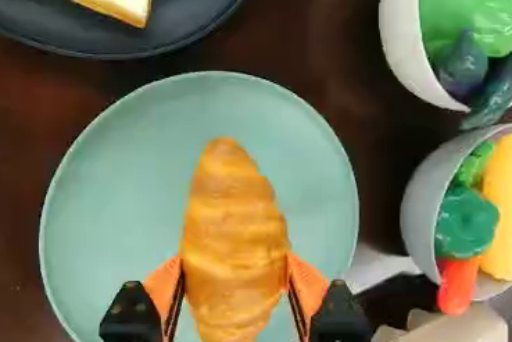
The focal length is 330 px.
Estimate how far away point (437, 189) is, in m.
0.275
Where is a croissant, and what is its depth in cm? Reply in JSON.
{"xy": [236, 243], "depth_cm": 16.6}
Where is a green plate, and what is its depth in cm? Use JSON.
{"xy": [118, 188], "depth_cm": 24.2}
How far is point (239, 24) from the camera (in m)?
0.251
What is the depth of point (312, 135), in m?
0.275
